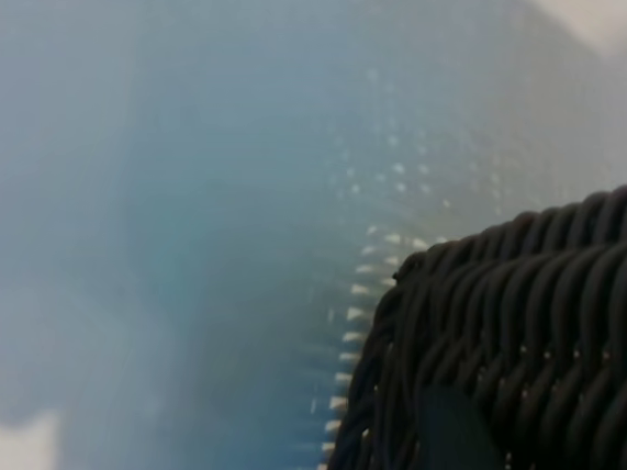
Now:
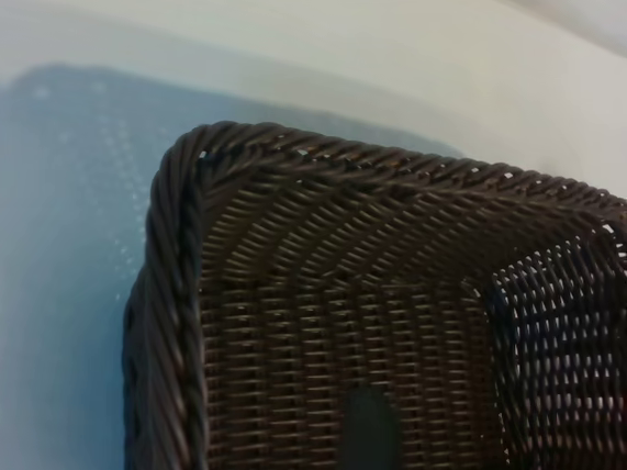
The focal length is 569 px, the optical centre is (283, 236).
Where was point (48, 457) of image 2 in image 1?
out of view
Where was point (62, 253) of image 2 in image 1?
[252, 298]
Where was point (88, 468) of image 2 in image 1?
out of view
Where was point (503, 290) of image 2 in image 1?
out of view
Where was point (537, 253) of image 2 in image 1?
out of view
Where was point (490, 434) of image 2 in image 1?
out of view
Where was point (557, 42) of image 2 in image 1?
out of view
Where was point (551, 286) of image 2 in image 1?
out of view
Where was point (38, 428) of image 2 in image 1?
out of view
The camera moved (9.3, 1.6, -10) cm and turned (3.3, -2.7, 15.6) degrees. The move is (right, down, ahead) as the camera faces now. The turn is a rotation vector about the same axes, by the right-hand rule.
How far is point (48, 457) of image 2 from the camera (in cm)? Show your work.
In image 1: out of view, so can't triangulate
Depth by eye ≈ 21.4 cm
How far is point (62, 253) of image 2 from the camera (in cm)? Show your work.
In image 1: (252, 298)
Lens distortion: small
Without the rotation = (252, 298) rotated by (-3.3, 2.7, -15.6) degrees = (301, 333)
Parallax in x = 301 - 62 = 239 px
Pixels from centre = 301 - 283 = 18 px
Depth = (focal length · move right - pixels from centre · move ahead) / parallax = (569 · 9.3 - 18 · (-10)) / 239 = (5291.7 - (-180)) / 239 = 5471.7 / 239 = 22.9 cm
